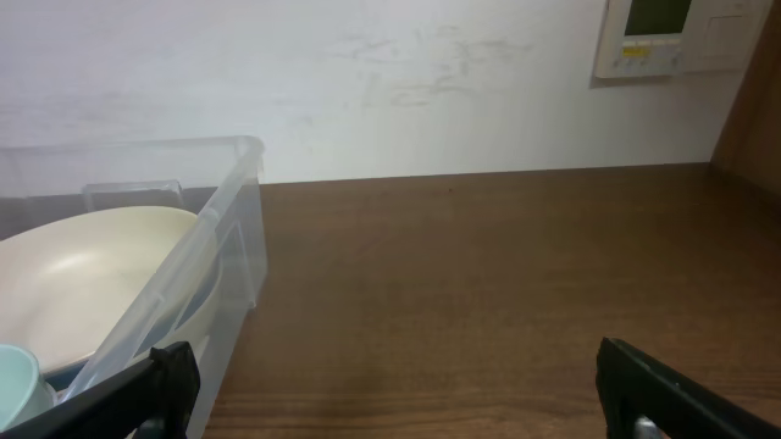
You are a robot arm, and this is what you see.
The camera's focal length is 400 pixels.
[INFO] the container at pixel (64, 182) offset left or right: Left 32.0 cm
[INFO] the container at pixel (64, 182) distance along gripper axis: 29.2 cm
